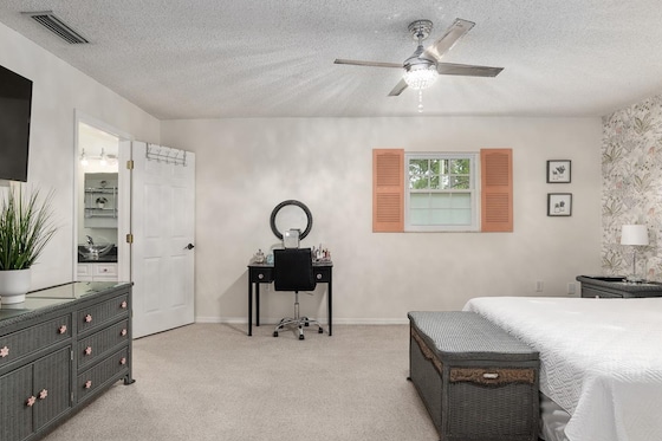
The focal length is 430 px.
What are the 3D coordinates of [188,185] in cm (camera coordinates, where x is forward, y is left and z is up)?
(514, 172, 43)

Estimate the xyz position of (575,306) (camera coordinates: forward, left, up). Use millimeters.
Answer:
(3200, -1787, -633)

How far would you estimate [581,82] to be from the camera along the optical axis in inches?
157

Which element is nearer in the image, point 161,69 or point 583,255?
point 161,69

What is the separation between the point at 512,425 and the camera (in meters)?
2.32

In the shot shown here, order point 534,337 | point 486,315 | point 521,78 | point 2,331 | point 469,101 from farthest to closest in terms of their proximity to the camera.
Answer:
point 469,101
point 521,78
point 486,315
point 534,337
point 2,331

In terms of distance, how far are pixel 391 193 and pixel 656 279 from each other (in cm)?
280

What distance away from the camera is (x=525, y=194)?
5.28m

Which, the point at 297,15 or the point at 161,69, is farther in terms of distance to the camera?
the point at 161,69

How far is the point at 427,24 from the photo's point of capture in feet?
9.16

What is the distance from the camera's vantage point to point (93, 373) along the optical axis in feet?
9.19

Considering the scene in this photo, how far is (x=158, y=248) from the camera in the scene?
15.5 ft

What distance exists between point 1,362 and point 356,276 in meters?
3.75

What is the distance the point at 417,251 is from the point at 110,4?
3.98 meters

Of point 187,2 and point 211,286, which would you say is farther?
point 211,286

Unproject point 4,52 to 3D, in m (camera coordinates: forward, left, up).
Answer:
(2.77, 2.15, 1.10)

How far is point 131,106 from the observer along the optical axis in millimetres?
4575

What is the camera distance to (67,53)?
3.25m

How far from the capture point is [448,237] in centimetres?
528

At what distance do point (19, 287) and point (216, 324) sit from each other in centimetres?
290

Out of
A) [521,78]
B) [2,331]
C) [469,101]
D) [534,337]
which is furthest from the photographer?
[469,101]

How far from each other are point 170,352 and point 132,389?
885 millimetres

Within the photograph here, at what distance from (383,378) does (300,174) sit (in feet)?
8.92
